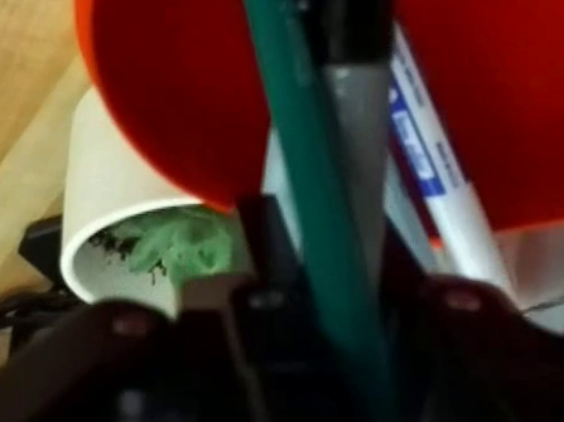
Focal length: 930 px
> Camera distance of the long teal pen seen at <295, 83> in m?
0.134
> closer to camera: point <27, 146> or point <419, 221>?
point <419, 221>
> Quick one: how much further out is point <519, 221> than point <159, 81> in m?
0.033
